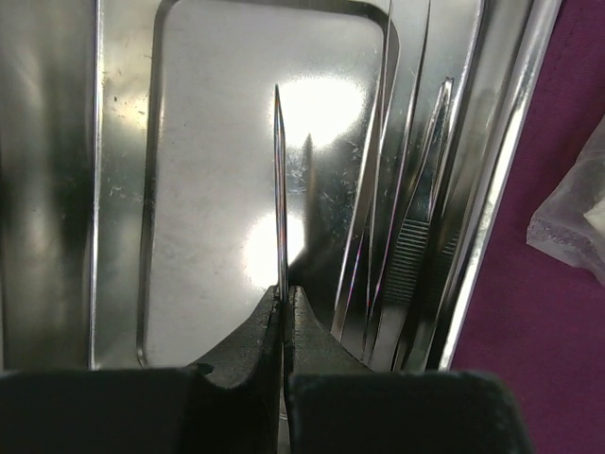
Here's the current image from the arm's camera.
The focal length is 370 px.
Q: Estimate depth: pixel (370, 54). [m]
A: 0.129 m
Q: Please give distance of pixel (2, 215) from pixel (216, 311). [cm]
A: 8.5 cm
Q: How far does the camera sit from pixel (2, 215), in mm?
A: 126 mm
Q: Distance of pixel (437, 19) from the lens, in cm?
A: 12.2 cm
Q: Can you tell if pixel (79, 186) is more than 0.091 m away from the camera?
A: yes
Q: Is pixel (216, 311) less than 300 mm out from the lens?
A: yes
